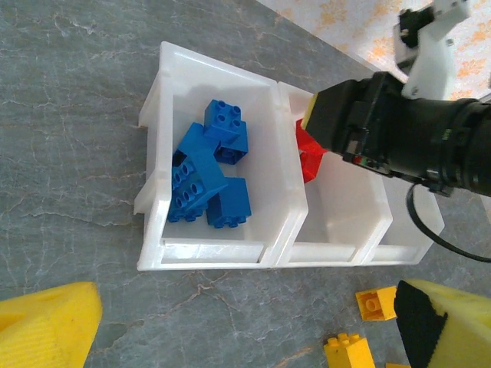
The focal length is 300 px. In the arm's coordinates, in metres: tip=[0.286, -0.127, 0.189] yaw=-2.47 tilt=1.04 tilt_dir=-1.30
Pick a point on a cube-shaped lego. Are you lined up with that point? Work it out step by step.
Cube-shaped lego: at (222, 116)
Going straight down, the gripper lands at: (121, 319)
Gap right in the picture ≈ 0.051 m
Gap up in the picture ≈ 0.173 m
Picture right, in the arm's axes = (cos(yaw), sin(yaw)) = (cos(-2.47), sin(-2.47)) = (-0.783, -0.622)
Picture up, in the arm's axes = (-sin(yaw), cos(yaw)) = (0.622, -0.783)
Move = gap right × picture right + gap up × picture up = 0.051 × (-0.783, -0.622) + 0.173 × (0.622, -0.783) = (0.068, -0.167) m
New position = tip + move = (0.286, -0.127) + (0.068, -0.167) = (0.354, -0.294) m
Distance to move = √(0.068² + (-0.167)²) = 0.180 m
Lined up (within 0.02 m)? 0.180 ≥ 0.02, so no
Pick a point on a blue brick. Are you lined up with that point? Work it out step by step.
Blue brick: at (229, 208)
Going straight down, the gripper lands at: (121, 319)
Gap right in the picture ≈ 0.072 m
Gap up in the picture ≈ 0.092 m
Picture right, in the arm's axes = (cos(yaw), sin(yaw)) = (cos(-2.47), sin(-2.47)) = (-0.783, -0.622)
Picture up, in the arm's axes = (-sin(yaw), cos(yaw)) = (0.622, -0.783)
Move = gap right × picture right + gap up × picture up = 0.072 × (-0.783, -0.622) + 0.092 × (0.622, -0.783) = (0.001, -0.117) m
New position = tip + move = (0.286, -0.127) + (0.001, -0.117) = (0.287, -0.244) m
Distance to move = √(0.001² + (-0.117)²) = 0.117 m
Lined up (within 0.02 m)? 0.117 ≥ 0.02, so no
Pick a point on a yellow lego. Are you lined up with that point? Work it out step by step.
Yellow lego: at (347, 352)
Going straight down, the gripper lands at: (121, 319)
Gap right in the picture ≈ 0.206 m
Gap up in the picture ≈ -0.027 m
Picture right, in the arm's axes = (cos(yaw), sin(yaw)) = (cos(-2.47), sin(-2.47)) = (-0.783, -0.622)
Picture up, in the arm's axes = (-sin(yaw), cos(yaw)) = (0.622, -0.783)
Move = gap right × picture right + gap up × picture up = 0.206 × (-0.783, -0.622) + (-0.027) × (0.622, -0.783) = (-0.178, -0.107) m
New position = tip + move = (0.286, -0.127) + (-0.178, -0.107) = (0.108, -0.234) m
Distance to move = √((-0.178)² + (-0.107)²) = 0.208 m
Lined up (within 0.02 m)? 0.208 ≥ 0.02, so no
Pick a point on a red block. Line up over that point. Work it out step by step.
Red block: at (308, 145)
Going straight down, the gripper lands at: (121, 319)
Gap right in the picture ≈ 0.168 m
Gap up in the picture ≈ 0.187 m
Picture right, in the arm's axes = (cos(yaw), sin(yaw)) = (cos(-2.47), sin(-2.47)) = (-0.783, -0.622)
Picture up, in the arm's axes = (-sin(yaw), cos(yaw)) = (0.622, -0.783)
Move = gap right × picture right + gap up × picture up = 0.168 × (-0.783, -0.622) + 0.187 × (0.622, -0.783) = (-0.015, -0.251) m
New position = tip + move = (0.286, -0.127) + (-0.015, -0.251) = (0.271, -0.378) m
Distance to move = √((-0.015)² + (-0.251)²) = 0.251 m
Lined up to begin with (within 0.02 m)? 0.251 ≥ 0.02, so no
